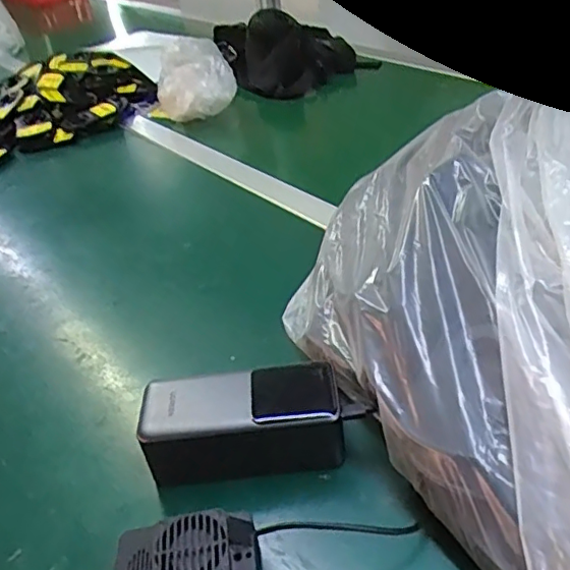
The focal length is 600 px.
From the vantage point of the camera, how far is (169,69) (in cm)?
93.4

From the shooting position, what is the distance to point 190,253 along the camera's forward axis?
0.635 meters

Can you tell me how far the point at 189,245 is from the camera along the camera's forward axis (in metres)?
0.655

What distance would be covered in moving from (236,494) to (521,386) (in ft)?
0.641

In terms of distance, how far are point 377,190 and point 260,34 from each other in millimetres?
623

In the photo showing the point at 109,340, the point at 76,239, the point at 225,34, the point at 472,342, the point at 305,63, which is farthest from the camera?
the point at 225,34

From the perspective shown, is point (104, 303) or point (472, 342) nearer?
point (472, 342)

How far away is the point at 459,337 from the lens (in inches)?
14.46

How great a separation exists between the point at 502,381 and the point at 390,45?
1.444 m

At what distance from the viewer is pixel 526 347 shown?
0.339 meters

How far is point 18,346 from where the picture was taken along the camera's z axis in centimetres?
55.1

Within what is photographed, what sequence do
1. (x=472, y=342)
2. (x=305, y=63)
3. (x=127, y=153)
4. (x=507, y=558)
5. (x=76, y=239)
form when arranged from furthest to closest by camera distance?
(x=305, y=63) > (x=127, y=153) > (x=76, y=239) > (x=472, y=342) > (x=507, y=558)

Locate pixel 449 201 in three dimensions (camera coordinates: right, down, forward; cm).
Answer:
(11.7, -6.0, 42.8)

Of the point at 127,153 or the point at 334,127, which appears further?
the point at 334,127

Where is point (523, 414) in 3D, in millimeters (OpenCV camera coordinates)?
(129, 70, 327)

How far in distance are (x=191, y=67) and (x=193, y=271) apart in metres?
0.441

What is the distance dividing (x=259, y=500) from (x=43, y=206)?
1.901 feet

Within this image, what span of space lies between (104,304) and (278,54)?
583 millimetres

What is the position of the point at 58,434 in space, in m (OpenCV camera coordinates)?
(-0.172, 0.113, 0.459)

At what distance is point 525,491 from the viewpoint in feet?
1.017

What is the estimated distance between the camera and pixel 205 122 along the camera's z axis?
0.961 metres

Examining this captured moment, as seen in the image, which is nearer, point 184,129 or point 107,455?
point 107,455

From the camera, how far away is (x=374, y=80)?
1048mm
